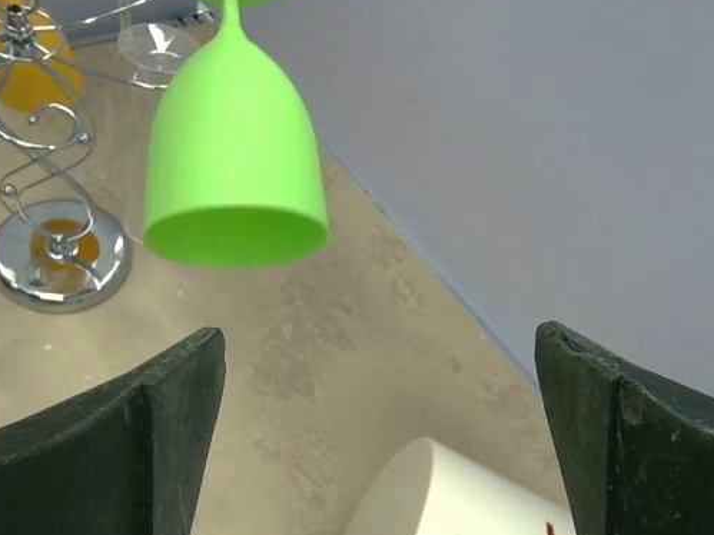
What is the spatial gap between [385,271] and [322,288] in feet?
0.34

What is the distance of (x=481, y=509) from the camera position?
42.6cm

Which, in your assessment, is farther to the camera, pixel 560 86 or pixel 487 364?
pixel 487 364

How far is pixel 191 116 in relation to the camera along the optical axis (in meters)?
0.24

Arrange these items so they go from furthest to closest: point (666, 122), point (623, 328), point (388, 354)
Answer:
point (388, 354) > point (623, 328) > point (666, 122)

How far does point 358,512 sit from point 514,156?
0.45 m

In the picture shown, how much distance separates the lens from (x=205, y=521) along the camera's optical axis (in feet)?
1.91

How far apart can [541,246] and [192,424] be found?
65.1 cm

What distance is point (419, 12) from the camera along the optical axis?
0.69m

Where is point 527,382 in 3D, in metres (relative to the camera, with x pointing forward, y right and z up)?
(0.799, 0.246, -0.166)

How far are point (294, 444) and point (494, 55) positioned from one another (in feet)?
1.67

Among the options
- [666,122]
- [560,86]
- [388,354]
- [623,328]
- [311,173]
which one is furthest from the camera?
[388,354]

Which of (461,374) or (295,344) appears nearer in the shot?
(295,344)

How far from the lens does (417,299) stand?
811 mm

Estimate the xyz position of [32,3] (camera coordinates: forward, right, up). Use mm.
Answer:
(417, -237, 193)

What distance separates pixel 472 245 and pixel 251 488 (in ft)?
1.41

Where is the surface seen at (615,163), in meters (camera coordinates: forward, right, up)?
(0.596, 0.282, 0.113)

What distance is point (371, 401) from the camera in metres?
0.71

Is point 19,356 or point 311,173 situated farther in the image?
point 19,356

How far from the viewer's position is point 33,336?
2.038 ft

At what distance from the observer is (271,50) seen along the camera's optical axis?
0.92 meters

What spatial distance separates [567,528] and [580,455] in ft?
1.30

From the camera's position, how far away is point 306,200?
9.45 inches
